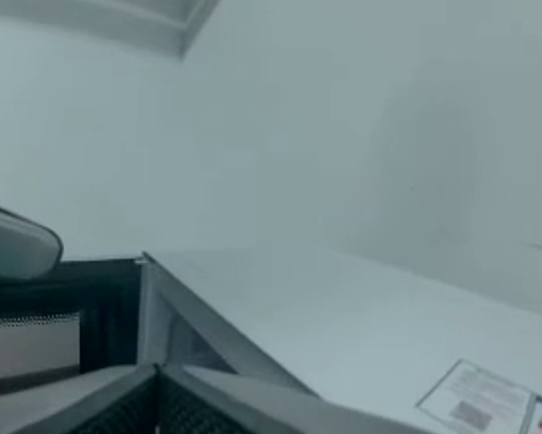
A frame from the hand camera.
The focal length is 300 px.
| sensor-to-pixel (48, 347) distance (centimetres) | 100.5 |
| measured depth of pixel (268, 136) (centimetres) | 95.6 |
| depth reading for pixel (389, 180) (centimetres) | 73.7 |
